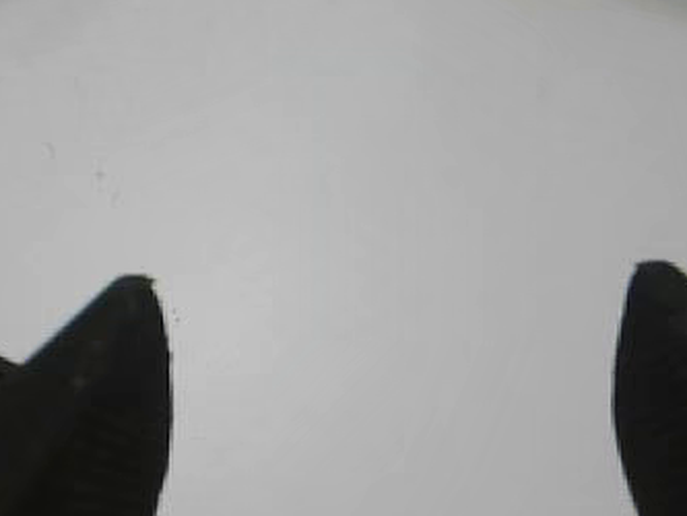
Operator: Find the real distance, not the image one, between point column 40, row 510 and point column 374, row 327. I need it in m.
Robot: 0.289
Operator: i need the depth for point column 40, row 510
I need it in m.
Robot: 0.085
Operator: Say which is nearer to the lens: point column 337, row 124 or point column 648, row 387.
Robot: point column 648, row 387
